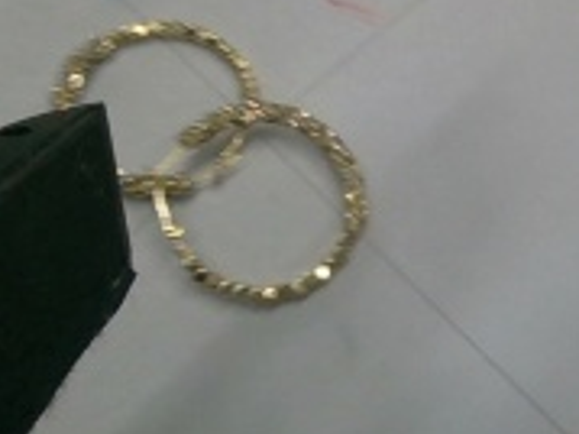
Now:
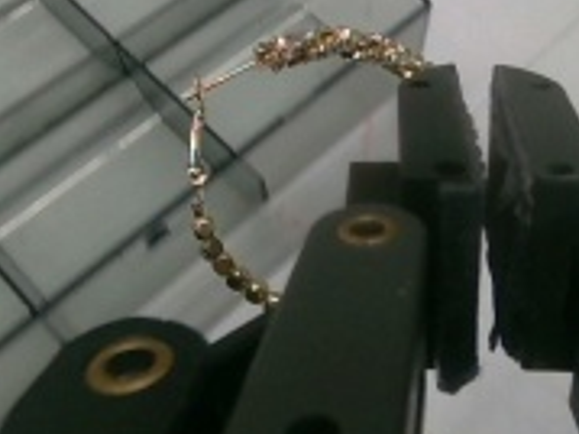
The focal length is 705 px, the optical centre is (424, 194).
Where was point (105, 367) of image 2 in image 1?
on the gripper
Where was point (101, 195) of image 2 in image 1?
out of view
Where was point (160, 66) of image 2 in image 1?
out of view
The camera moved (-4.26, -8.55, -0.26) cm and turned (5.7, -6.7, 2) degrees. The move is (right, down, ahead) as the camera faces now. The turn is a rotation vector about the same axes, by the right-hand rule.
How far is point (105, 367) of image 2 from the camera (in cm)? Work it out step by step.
Match in image 1: it moves with the camera, so can't triangulate
Depth: about 6.3 cm
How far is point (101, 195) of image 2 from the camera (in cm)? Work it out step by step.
Match in image 1: out of view, so can't triangulate
Depth: about 19.7 cm
